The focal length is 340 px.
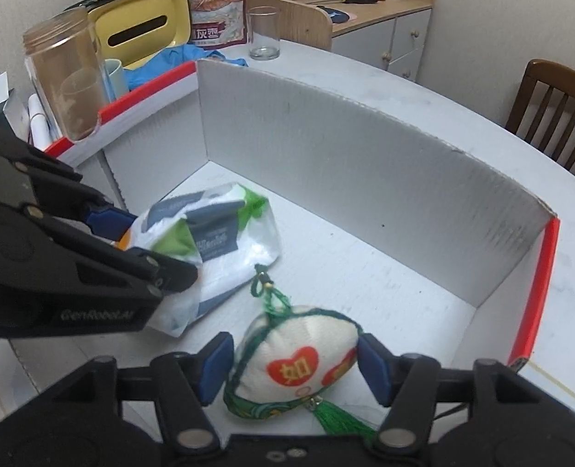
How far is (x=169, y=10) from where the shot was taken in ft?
1.397

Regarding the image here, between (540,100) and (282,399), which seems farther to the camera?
(540,100)

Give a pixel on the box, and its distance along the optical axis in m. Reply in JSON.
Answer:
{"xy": [351, 148], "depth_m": 0.218}

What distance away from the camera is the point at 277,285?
243mm

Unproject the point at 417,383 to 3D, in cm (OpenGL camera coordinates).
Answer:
(3.3, -3.7, -7.5)

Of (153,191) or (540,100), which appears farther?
(540,100)

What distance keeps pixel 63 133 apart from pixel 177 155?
11.0 centimetres

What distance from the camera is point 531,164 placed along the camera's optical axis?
0.347m

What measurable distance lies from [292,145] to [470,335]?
185mm

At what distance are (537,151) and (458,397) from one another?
0.443 meters

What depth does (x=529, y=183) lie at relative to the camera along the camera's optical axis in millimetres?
324

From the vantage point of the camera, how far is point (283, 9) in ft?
1.695

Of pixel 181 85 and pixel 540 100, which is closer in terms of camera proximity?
pixel 181 85

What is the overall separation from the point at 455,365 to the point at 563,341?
125 millimetres

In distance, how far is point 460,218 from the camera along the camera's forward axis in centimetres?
19.3

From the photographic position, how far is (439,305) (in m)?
0.229

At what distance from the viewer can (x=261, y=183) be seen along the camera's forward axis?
0.987 ft

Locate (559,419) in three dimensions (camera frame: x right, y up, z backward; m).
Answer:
(0.058, -0.038, -0.047)

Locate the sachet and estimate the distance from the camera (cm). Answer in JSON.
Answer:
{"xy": [301, 367], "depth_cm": 12.7}
